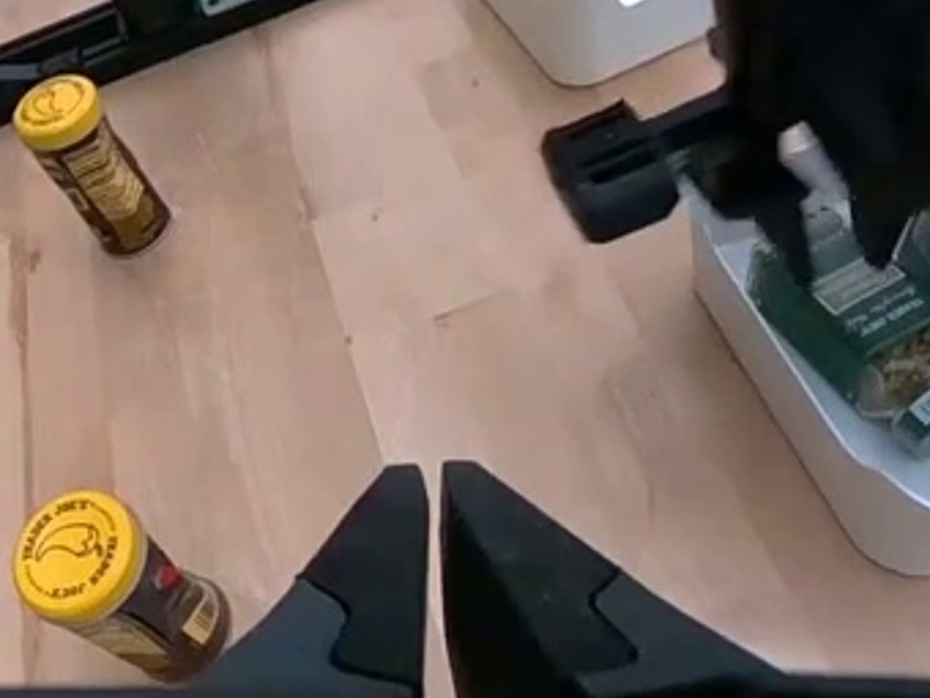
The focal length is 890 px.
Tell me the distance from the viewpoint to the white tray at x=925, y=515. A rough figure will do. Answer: 30 cm
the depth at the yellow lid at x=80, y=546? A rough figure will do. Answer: 33 cm
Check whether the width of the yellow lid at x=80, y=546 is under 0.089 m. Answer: Yes
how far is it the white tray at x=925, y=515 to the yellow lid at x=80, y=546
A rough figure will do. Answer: 30 cm
